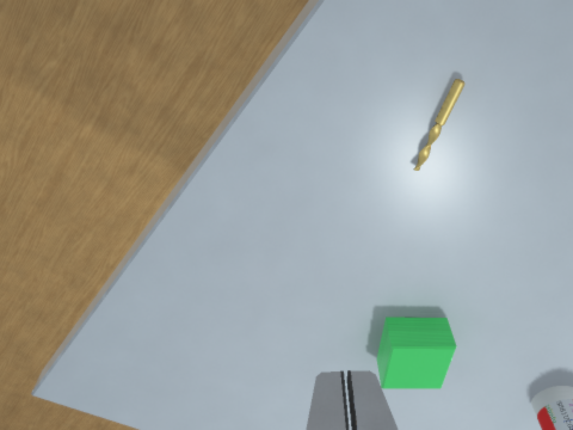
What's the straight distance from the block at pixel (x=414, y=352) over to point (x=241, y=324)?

14.4 centimetres

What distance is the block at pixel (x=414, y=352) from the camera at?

37.9 centimetres

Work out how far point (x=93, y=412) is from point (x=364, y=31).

43.7 centimetres

